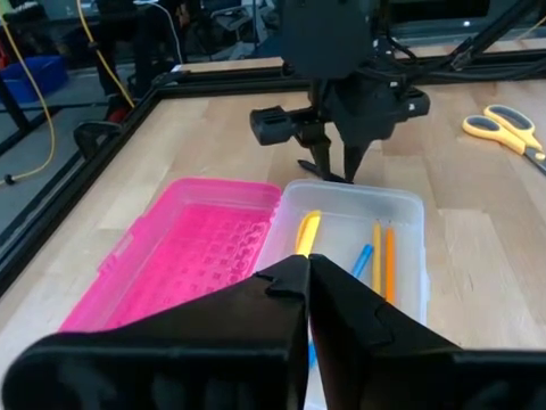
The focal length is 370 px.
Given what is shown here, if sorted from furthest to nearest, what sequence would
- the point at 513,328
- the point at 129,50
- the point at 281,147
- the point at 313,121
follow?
1. the point at 129,50
2. the point at 281,147
3. the point at 313,121
4. the point at 513,328

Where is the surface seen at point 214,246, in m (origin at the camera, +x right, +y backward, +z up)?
(-0.060, -0.378, -0.043)

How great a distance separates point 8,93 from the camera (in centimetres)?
267.0

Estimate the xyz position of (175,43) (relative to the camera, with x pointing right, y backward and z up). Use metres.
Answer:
(-0.509, -1.913, 0.841)

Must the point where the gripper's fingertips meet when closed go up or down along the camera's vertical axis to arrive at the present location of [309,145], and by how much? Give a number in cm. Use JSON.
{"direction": "up", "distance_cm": 8.1}

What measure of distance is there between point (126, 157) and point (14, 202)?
195.3cm

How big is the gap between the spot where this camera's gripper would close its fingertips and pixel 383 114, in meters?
0.244

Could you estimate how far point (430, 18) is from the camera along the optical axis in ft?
2.685

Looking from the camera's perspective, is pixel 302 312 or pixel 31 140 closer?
pixel 302 312

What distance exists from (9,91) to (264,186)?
3.170 m

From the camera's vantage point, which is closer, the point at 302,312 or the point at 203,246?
the point at 302,312

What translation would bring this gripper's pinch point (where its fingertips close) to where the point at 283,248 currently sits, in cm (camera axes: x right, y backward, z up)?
(0.2, -24.3, -2.2)

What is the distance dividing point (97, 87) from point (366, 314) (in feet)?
12.086

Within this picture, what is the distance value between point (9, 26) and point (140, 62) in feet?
2.096

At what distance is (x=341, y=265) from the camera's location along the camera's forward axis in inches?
13.33

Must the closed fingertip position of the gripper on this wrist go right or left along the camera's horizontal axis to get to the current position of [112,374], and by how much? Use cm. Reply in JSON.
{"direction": "left", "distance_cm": 2.4}

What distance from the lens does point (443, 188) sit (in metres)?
0.407

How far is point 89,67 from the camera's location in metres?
3.463

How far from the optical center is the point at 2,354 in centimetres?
30.9

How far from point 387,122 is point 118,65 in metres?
2.553

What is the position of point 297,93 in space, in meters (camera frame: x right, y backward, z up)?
(0.041, -0.632, 0.190)

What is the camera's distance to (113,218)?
0.434m

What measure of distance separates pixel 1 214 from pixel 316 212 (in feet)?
7.220

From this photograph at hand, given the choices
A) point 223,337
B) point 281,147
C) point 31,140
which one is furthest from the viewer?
point 31,140

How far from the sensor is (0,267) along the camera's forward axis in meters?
0.369

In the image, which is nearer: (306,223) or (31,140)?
(306,223)

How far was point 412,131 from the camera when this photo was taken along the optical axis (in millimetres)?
501
